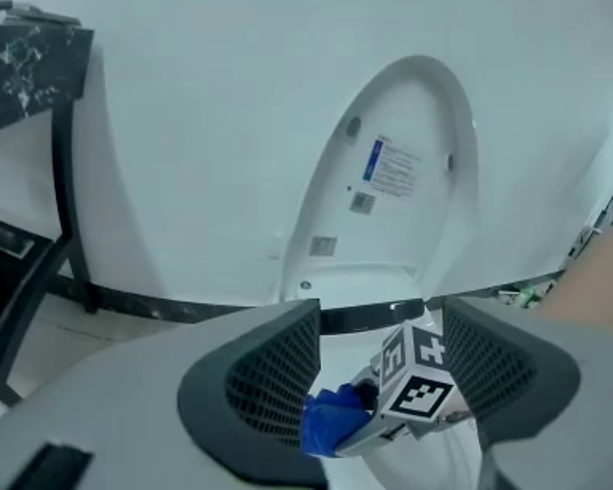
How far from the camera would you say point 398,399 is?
23.0 centimetres

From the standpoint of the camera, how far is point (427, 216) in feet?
1.695

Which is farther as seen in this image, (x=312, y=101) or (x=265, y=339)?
(x=312, y=101)

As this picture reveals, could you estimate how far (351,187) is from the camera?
1.434 feet

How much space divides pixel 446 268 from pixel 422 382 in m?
0.396

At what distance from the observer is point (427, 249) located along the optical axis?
0.556 metres

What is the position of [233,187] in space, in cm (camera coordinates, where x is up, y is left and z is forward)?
(8.9, 12.1, 40.1)

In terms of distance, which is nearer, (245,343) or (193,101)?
(245,343)

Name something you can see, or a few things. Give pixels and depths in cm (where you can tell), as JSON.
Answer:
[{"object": "cloth", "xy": [331, 417]}, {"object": "lid", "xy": [387, 173], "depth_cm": 44.1}]

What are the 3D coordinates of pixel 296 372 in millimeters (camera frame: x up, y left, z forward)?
(-59, 7, 114)

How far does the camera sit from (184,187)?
384 mm

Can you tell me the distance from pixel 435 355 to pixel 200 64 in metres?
0.470

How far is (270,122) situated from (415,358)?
1.216 ft

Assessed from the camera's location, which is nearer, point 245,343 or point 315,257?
point 245,343

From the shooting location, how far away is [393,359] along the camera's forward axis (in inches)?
10.19

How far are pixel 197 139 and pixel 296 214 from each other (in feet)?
0.664

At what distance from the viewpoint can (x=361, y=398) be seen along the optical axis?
33.9 cm

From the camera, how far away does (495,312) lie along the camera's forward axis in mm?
81
